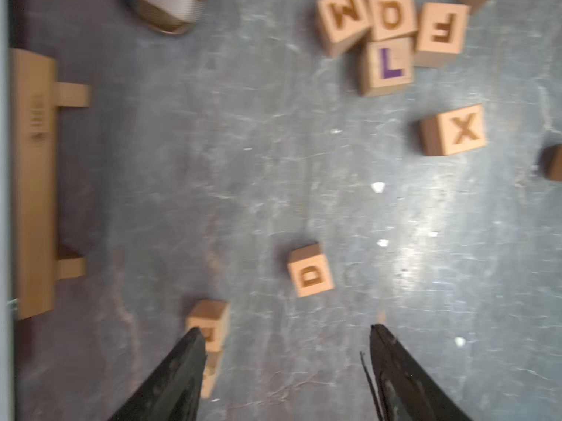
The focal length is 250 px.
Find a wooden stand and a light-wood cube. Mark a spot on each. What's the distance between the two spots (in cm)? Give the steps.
Wooden stand: at (40, 94), depth ~ 18.3 cm
Light-wood cube: at (444, 19), depth ~ 17.6 cm
Offset in the image plane ~ 29.7 cm
Depth offset = 18.3 - 17.6 = 0.7 cm
Total distance = sqrt(offset in the image plane**2 + depth offset**2) = sqrt(29.7**2 + 0.7**2) = 29.7 cm
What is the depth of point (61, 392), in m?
0.281
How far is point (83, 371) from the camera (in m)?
0.275
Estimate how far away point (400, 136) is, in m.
0.217
